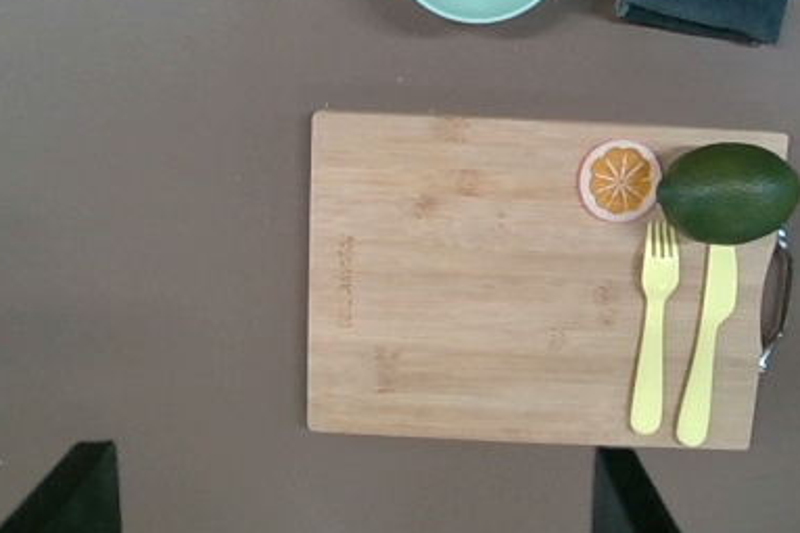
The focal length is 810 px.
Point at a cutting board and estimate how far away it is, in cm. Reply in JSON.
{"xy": [548, 297], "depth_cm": 57.8}
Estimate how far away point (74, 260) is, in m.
0.60
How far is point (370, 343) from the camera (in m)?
0.59
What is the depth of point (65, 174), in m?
0.58
